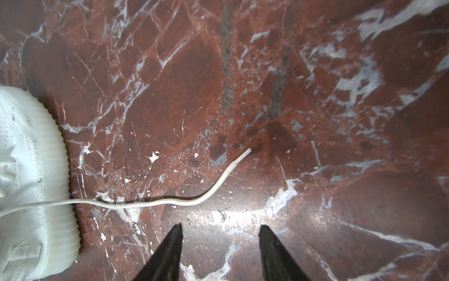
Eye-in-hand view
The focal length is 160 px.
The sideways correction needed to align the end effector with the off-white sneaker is 22.3 cm left.
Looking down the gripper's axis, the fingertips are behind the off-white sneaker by 6.9 cm.
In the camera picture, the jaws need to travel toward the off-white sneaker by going down.
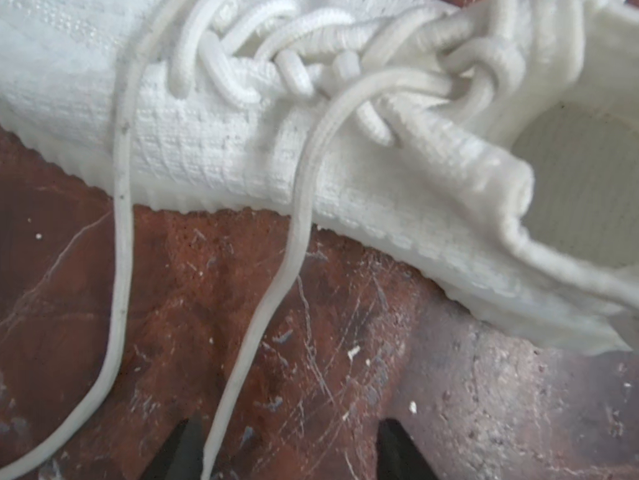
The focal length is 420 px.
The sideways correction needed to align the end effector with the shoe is 3.7 cm right.
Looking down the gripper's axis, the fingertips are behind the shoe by 0.6 cm.
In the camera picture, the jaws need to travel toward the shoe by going up.
